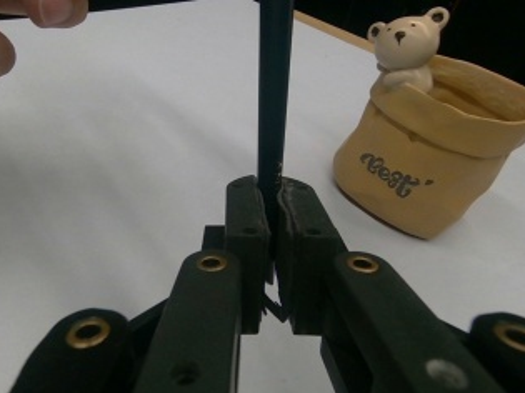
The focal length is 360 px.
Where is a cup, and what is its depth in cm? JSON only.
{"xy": [432, 164], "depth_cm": 17.4}
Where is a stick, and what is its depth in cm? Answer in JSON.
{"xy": [274, 100], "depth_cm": 7.7}
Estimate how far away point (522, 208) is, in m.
0.237
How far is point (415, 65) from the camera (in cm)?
16.9
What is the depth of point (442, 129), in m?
0.164
